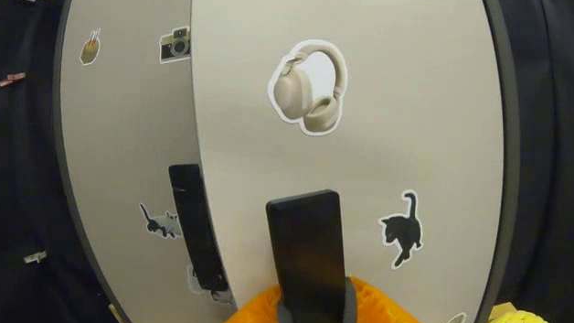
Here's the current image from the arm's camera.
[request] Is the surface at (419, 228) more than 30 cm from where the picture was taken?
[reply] no
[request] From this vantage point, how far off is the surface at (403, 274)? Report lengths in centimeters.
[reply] 14.0
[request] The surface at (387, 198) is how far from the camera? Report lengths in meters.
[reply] 0.131
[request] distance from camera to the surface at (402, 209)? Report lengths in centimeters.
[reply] 13.4
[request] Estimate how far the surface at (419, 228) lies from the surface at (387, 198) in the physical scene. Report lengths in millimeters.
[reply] 30
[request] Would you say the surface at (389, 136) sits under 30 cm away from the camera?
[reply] yes
